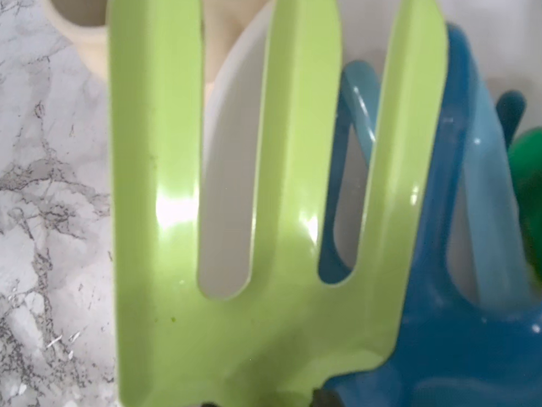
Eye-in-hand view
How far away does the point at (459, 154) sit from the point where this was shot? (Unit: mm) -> 95 mm
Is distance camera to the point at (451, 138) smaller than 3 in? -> no
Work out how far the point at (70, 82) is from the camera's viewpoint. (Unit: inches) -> 9.3 in
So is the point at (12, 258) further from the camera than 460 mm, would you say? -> no
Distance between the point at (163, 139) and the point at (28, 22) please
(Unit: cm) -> 28.5 cm
